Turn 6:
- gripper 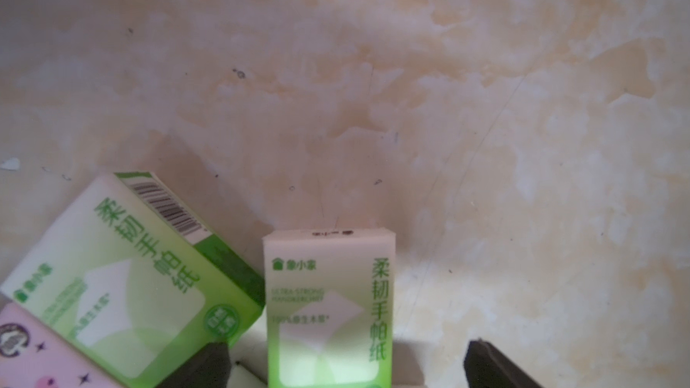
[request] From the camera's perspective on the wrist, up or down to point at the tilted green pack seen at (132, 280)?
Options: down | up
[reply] up
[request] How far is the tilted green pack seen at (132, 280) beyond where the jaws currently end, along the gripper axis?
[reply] 0.6 cm
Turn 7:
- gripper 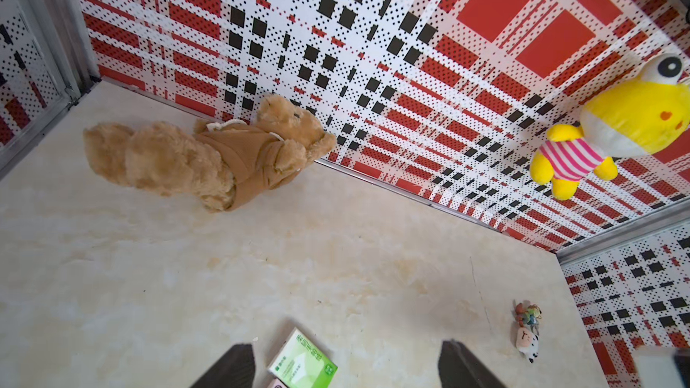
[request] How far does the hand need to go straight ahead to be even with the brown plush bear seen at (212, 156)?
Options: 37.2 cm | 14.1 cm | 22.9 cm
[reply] 22.9 cm
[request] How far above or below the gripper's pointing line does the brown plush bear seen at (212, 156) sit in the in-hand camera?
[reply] Up by 0.3 cm
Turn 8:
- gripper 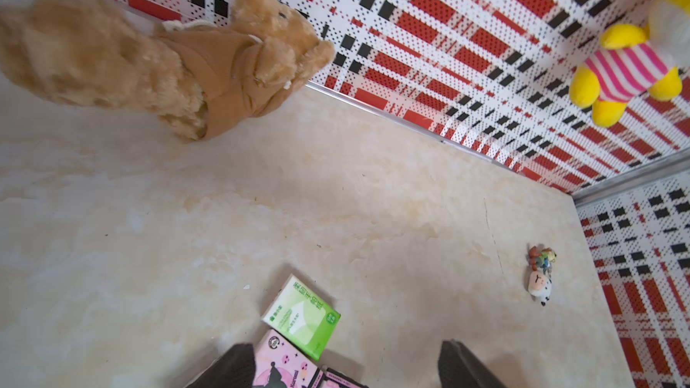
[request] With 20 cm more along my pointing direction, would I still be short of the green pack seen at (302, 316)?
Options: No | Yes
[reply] No
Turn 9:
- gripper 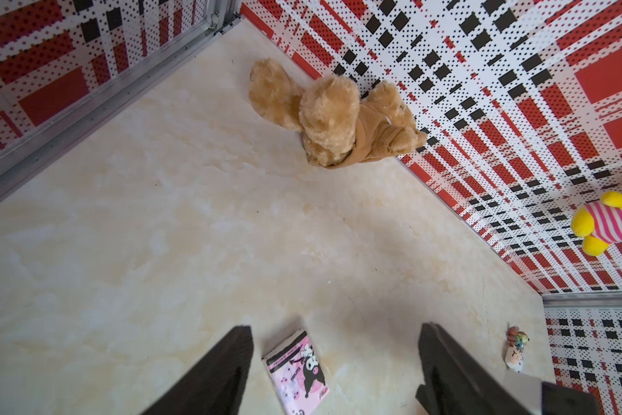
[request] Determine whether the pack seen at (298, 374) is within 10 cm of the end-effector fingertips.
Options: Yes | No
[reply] No
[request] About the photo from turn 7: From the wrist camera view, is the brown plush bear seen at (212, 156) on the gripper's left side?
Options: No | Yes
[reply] Yes
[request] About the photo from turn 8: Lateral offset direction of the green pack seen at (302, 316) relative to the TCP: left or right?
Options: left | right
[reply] left
